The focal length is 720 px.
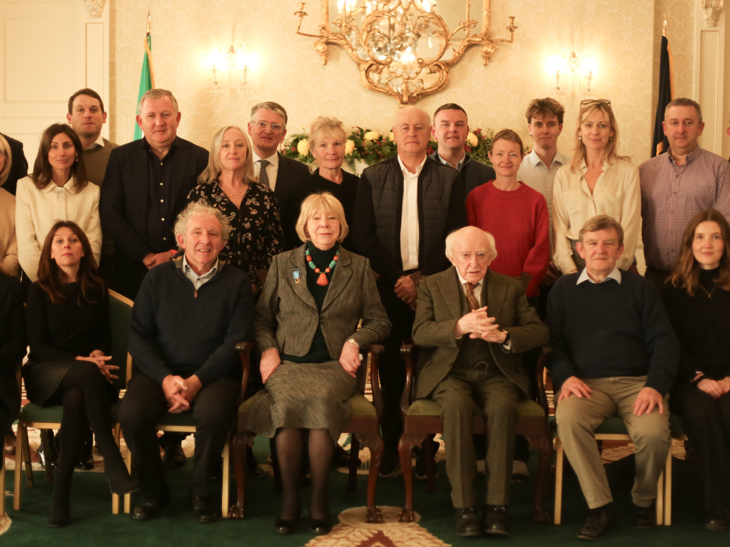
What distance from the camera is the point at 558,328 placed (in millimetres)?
3472

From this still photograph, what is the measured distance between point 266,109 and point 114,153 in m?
0.92

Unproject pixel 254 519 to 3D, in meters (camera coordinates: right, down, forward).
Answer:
(-0.49, 1.09, 3.21)

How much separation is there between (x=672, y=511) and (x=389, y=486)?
1337 mm

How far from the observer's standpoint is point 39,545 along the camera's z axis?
2881mm

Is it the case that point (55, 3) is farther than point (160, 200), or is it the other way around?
point (55, 3)

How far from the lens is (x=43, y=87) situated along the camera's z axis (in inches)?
301

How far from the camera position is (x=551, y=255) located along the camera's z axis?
4.17 m

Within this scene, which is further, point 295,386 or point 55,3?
point 55,3

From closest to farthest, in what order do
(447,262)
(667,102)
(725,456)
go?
(725,456), (447,262), (667,102)

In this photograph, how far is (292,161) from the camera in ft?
14.8

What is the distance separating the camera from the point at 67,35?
7.64 meters

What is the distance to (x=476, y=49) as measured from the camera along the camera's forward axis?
7700mm

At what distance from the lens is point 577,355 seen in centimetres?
341

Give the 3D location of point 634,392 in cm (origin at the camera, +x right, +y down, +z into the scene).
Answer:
(121, 54, 325)

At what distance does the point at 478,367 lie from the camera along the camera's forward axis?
132 inches

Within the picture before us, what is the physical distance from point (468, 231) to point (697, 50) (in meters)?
5.60

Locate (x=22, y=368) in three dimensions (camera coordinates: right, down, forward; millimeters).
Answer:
(-1601, 447, 3373)

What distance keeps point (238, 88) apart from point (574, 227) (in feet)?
16.1

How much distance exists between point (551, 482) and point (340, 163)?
2066 mm

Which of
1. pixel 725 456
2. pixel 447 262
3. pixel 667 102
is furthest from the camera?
pixel 667 102

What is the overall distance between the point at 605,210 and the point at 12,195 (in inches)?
129

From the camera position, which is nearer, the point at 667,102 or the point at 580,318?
the point at 580,318
